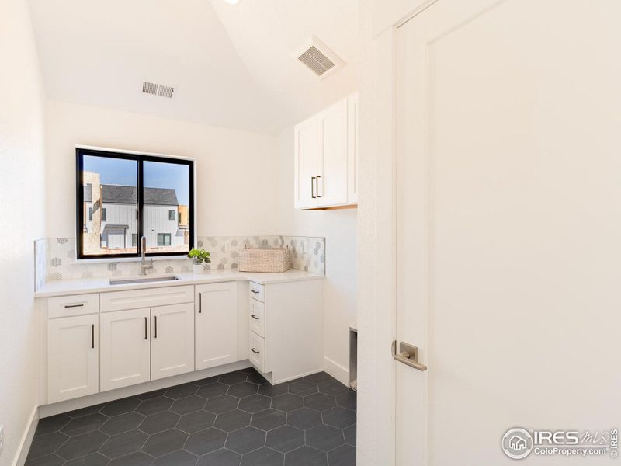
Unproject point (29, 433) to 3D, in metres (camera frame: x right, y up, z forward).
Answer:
(-1.74, -1.24, 2.03)

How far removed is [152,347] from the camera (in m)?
2.74

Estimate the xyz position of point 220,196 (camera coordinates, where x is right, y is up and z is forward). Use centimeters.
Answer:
(-101, 42, 369)

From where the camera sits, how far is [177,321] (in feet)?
9.39

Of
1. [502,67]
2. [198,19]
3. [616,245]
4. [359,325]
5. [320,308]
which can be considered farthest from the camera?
[320,308]

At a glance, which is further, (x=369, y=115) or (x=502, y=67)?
(x=369, y=115)

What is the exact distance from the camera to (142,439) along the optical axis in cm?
213

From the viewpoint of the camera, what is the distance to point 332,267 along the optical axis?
3.09 m

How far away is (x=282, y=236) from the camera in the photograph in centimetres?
391

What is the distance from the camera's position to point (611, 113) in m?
0.63

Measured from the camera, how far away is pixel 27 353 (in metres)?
2.02

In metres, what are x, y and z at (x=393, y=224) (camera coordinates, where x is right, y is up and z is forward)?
(0.27, 0.03, 1.08)

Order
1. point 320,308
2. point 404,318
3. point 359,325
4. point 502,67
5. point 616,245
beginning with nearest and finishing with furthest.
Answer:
point 616,245
point 502,67
point 404,318
point 359,325
point 320,308

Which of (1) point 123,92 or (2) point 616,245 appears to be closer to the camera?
(2) point 616,245

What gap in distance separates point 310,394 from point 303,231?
5.19ft

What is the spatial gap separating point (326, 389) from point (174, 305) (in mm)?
1505

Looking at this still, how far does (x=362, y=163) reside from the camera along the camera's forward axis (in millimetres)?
1268

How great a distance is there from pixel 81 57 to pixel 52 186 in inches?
43.2

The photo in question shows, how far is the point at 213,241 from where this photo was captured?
142 inches

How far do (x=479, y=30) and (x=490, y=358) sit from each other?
85 centimetres

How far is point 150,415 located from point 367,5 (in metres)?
2.86

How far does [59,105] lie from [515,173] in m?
3.55
